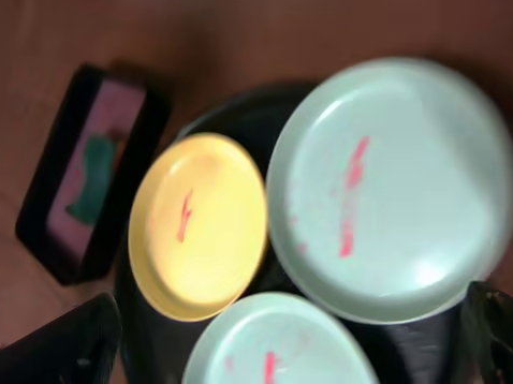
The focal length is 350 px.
Prompt: To get the tool pointing straight at the tray located at [409, 350], which way do I go and by how much?
[a] 9.2 centimetres left, 13.8 centimetres down
[b] 9.2 centimetres right, 13.8 centimetres up
[c] 9.2 centimetres right, 13.8 centimetres down
[d] 9.2 centimetres left, 13.8 centimetres up
Response: c

